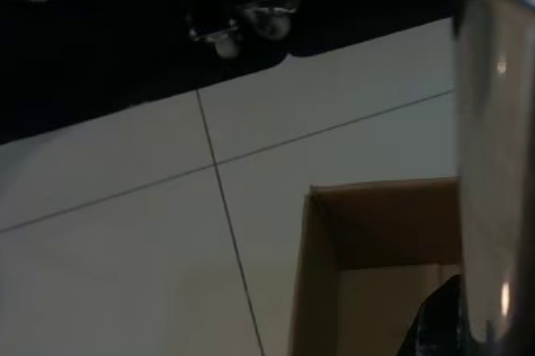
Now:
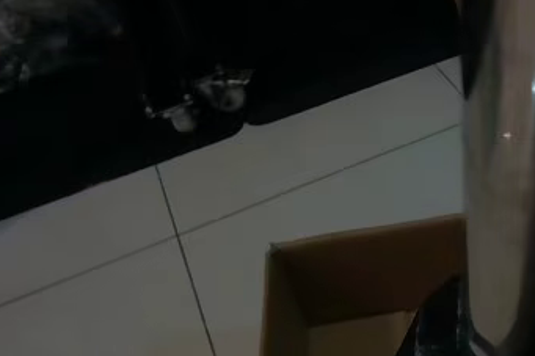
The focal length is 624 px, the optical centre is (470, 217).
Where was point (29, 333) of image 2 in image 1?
[67, 249]
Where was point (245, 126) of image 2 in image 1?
[288, 56]
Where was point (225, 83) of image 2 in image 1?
[270, 11]
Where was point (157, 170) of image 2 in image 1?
[198, 95]
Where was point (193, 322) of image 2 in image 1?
[227, 253]
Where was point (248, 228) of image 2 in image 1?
[286, 163]
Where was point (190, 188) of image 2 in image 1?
[230, 117]
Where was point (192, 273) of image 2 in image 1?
[228, 204]
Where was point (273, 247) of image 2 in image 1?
[313, 190]
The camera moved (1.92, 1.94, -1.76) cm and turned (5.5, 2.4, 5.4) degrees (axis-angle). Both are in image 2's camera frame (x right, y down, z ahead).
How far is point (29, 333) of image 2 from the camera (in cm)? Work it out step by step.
Same point in image 1: (67, 249)
Lens distortion: too large to triangulate
Estimated depth ≈ 79.5 cm
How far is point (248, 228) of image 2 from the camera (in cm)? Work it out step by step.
Same point in image 1: (286, 163)
Lens distortion: small
With the camera's turn undone = (286, 163) rotated by (-5.5, -2.4, -5.4) degrees = (256, 242)
Shift in y = 242 − 228 = 14 px
Pixels from centre = 242 − 217 = 25 px
Depth = (focal length × move down − pixels from centre × move ahead) / shift = (624 × 1.94 − 25 × (-1.76)) / 14 = (1210.56 − (-44)) / 14 = 1254.56 / 14 = 89.6 cm
